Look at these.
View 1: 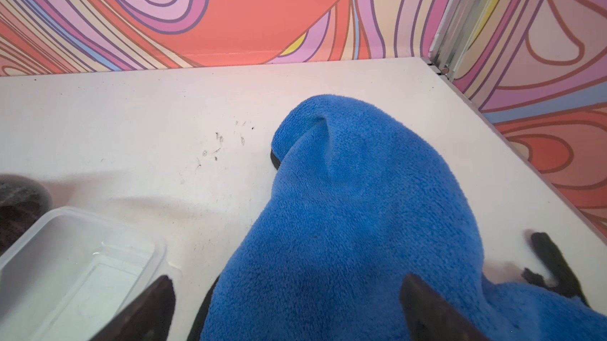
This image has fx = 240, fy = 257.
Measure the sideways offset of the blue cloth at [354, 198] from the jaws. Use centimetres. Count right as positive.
4.6
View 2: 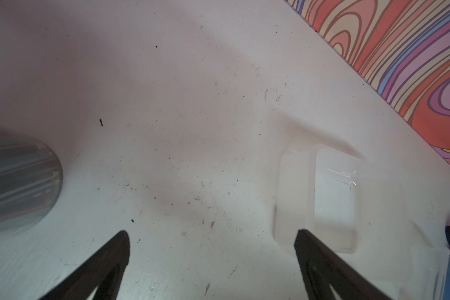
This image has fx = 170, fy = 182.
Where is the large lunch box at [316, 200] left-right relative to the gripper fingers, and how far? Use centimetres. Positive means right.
16.8
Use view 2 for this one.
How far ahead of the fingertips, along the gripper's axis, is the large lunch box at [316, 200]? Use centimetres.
14.6
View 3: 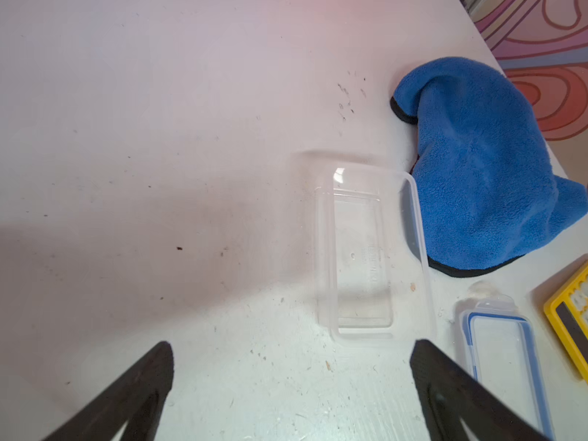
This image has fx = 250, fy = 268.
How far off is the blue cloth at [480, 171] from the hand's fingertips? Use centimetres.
27.9
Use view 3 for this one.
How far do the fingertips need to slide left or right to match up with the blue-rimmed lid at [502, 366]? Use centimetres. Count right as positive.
20.4
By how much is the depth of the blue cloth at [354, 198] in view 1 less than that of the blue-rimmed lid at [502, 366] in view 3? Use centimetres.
7.6
